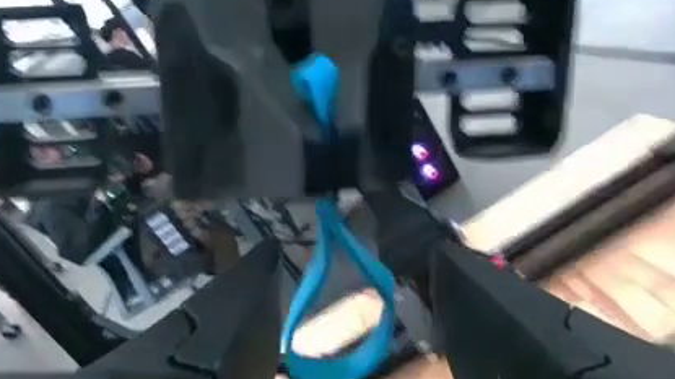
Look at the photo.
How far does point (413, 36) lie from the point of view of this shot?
around 14.8 centimetres
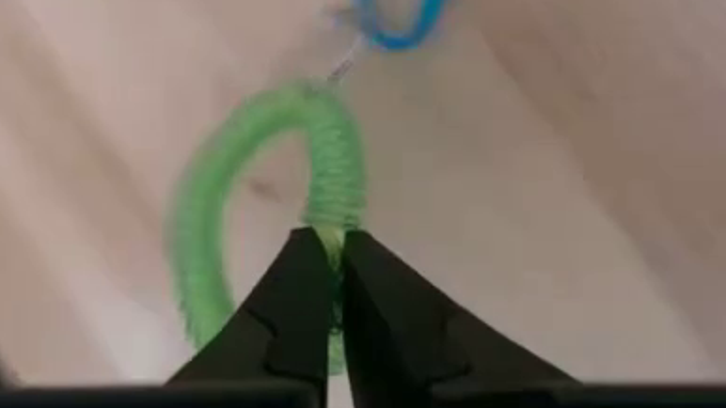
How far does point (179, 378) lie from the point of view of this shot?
around 5.9 centimetres
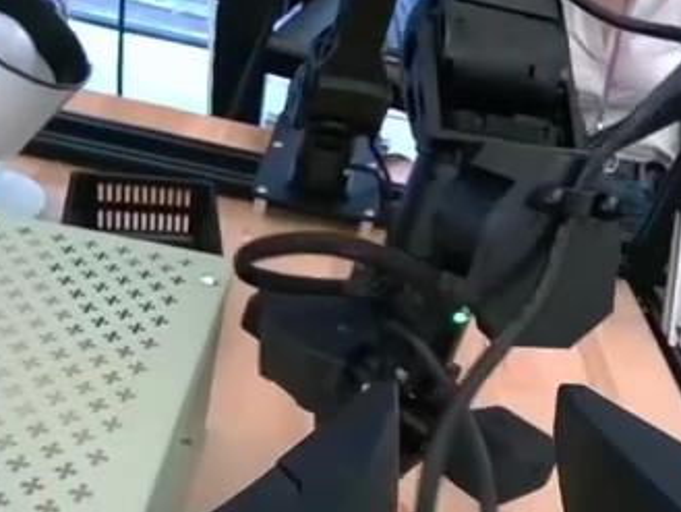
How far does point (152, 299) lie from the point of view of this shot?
around 33.0 centimetres
